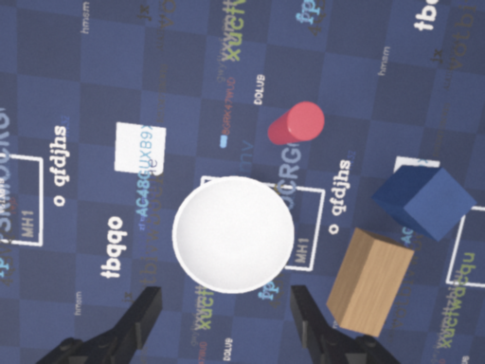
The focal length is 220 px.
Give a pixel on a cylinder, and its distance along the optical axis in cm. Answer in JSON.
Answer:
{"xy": [297, 124], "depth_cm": 14.7}

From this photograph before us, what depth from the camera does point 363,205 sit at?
245 millimetres

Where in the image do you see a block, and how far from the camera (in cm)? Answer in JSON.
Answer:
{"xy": [368, 282], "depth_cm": 21.9}

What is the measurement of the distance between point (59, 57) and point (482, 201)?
470 mm

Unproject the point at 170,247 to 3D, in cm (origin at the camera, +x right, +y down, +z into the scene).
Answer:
(-7.9, 7.1, 24.3)

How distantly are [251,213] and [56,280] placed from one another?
226mm

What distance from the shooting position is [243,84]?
224 mm

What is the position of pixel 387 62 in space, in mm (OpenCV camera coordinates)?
(148, -121, 226)

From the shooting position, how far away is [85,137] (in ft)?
0.738

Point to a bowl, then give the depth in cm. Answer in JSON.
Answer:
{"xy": [233, 234], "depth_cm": 24.0}

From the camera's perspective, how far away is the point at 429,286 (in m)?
0.261

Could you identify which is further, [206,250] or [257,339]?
[257,339]

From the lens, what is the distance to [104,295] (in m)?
0.248

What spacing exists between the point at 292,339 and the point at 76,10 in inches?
16.30

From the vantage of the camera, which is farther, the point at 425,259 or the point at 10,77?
the point at 425,259

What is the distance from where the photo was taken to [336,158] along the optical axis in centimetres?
23.7

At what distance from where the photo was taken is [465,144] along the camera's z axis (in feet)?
0.789

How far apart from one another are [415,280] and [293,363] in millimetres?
175

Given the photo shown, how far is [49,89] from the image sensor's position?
8.58 inches
